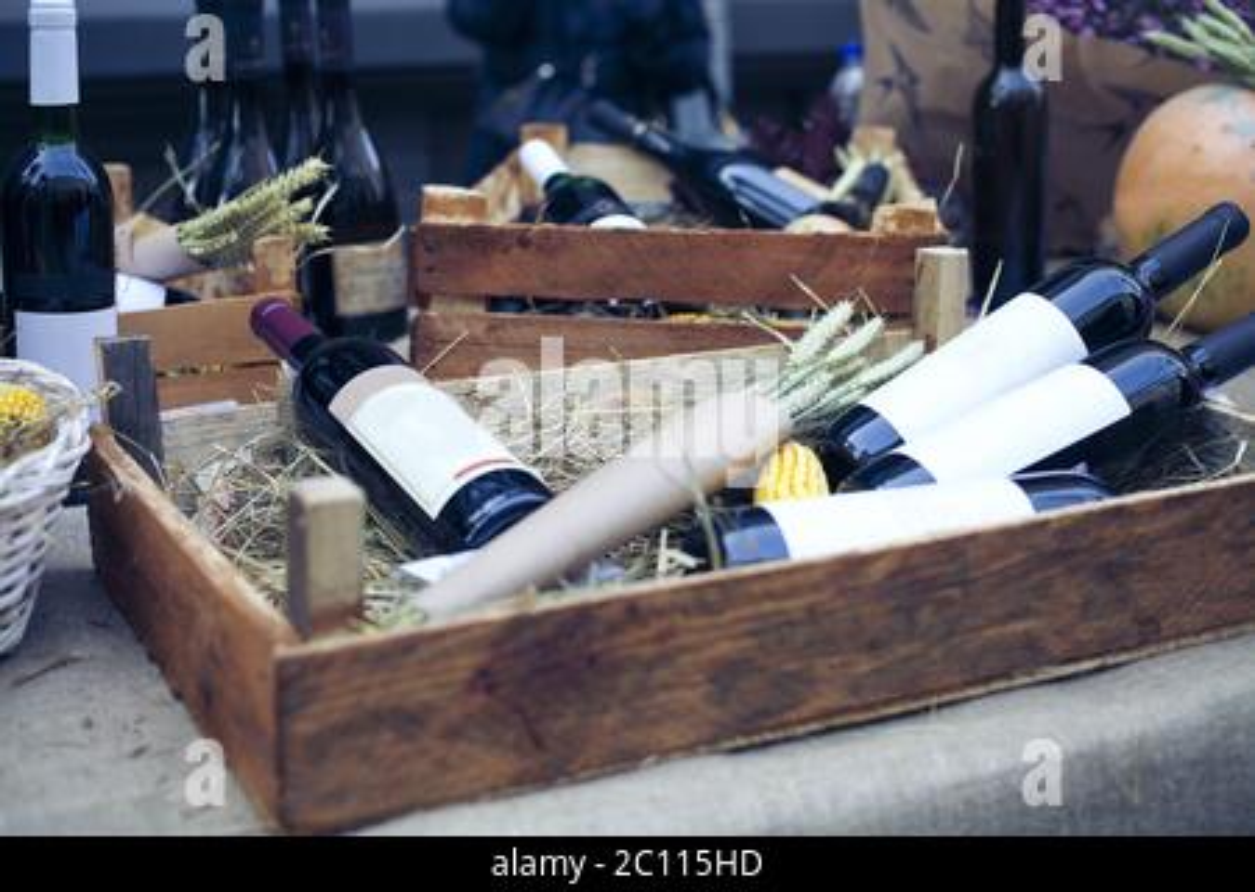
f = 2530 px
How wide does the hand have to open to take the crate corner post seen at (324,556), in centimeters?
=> About 3.5 centimeters across.
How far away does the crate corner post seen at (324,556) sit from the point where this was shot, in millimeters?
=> 1162 millimeters, roughly.
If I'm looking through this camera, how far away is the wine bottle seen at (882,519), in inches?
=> Maybe 50.3 inches.
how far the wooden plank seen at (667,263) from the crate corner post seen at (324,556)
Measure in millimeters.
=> Close to 639 millimeters.
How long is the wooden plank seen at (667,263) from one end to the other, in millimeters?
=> Probably 344 millimeters.
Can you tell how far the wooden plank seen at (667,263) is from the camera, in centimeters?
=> Approximately 175.2 centimeters.
